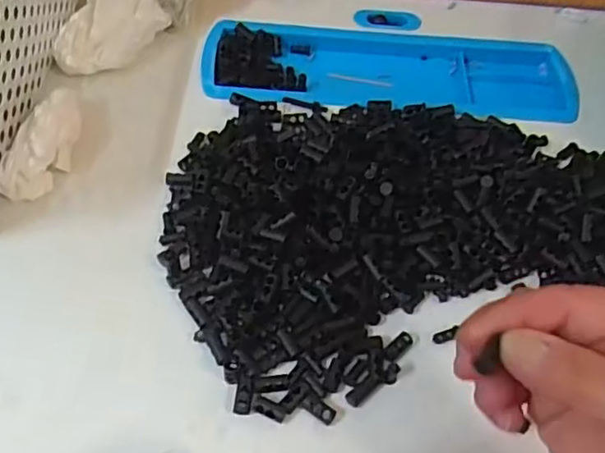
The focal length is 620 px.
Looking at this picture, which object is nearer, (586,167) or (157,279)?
(157,279)

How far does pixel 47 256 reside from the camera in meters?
0.379

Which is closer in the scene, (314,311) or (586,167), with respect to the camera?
(314,311)

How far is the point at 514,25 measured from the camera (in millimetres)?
546

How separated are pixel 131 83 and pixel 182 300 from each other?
0.197m

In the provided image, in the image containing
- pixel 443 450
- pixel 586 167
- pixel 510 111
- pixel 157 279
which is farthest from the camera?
pixel 510 111

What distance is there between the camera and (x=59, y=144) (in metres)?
0.404

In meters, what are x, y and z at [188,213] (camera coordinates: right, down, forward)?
(-0.072, -0.008, 0.392)

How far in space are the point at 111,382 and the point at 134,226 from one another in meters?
0.102

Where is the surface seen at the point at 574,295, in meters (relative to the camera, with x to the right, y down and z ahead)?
(0.104, 0.027, 0.236)

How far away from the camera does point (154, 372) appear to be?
0.340 m

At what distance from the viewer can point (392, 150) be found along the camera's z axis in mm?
430

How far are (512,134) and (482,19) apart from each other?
150 mm

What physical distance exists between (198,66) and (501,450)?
1.134 feet

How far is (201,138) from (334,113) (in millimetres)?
100

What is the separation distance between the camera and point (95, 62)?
18.49 inches

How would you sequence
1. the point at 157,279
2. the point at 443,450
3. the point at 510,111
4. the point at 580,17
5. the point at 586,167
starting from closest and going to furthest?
the point at 443,450 < the point at 157,279 < the point at 586,167 < the point at 510,111 < the point at 580,17

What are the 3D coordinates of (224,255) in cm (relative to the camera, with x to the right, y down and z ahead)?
(-4.6, 1.7, 36.8)

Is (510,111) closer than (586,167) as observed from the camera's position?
No

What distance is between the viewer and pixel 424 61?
1.729 feet

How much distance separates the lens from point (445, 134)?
44.1 centimetres

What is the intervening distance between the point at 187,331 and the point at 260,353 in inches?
1.72

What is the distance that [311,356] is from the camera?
34.5 cm
